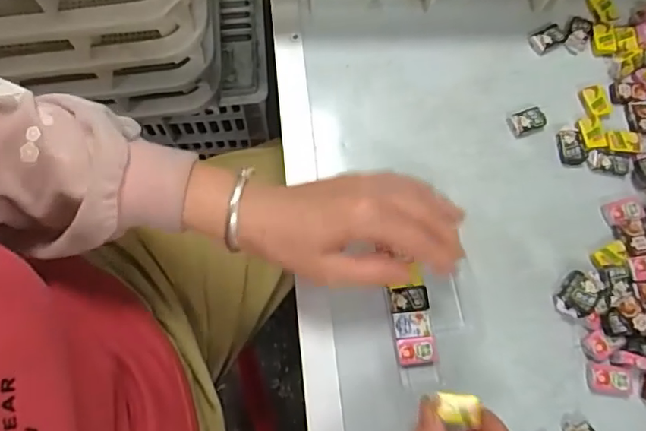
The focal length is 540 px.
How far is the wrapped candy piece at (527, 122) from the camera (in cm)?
43.5
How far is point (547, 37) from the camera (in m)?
0.459
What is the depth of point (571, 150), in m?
0.423
